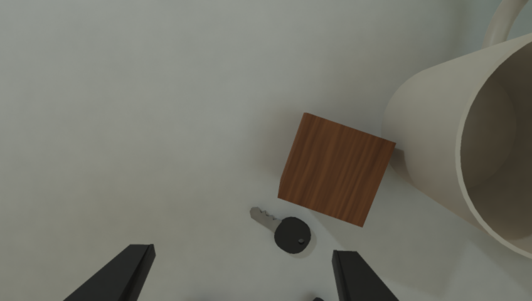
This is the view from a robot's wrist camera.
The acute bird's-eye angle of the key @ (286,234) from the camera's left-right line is 32°.
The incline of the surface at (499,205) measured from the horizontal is 89°.
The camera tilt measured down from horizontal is 82°.
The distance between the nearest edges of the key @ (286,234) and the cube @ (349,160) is 2.1 cm.
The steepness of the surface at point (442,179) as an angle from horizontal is 90°.
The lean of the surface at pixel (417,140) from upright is 0°.
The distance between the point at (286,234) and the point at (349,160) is 7.6 cm.
